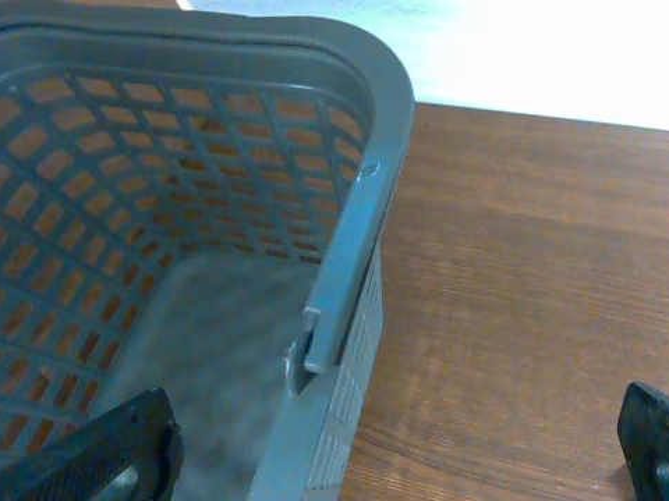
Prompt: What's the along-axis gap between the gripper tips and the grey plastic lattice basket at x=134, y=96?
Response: approximately 24.3 centimeters

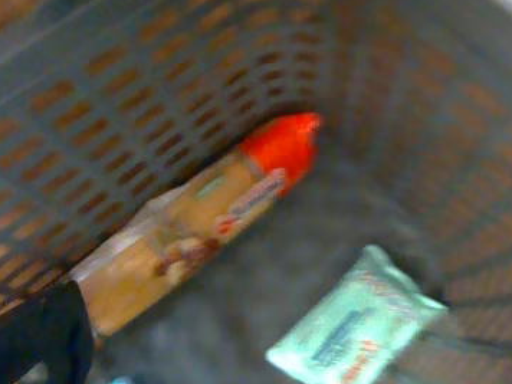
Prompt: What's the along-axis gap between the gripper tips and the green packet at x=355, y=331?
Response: approximately 19.3 centimeters

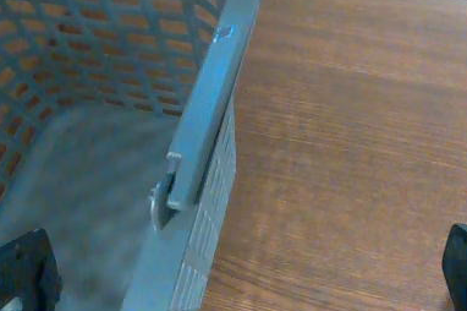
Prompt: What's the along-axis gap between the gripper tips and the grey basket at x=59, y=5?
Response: approximately 27.0 centimeters

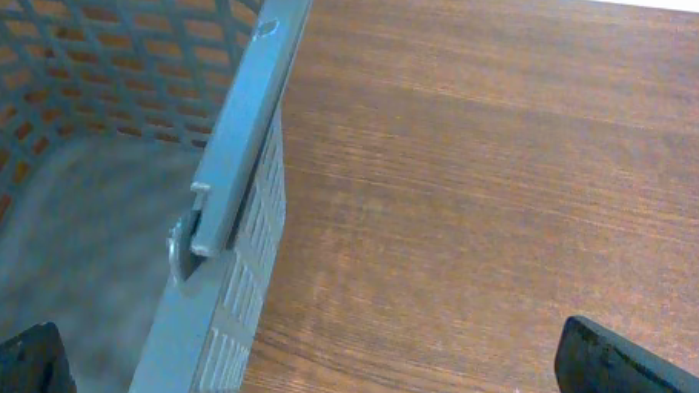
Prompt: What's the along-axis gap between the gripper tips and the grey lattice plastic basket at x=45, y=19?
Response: approximately 27.7 centimeters

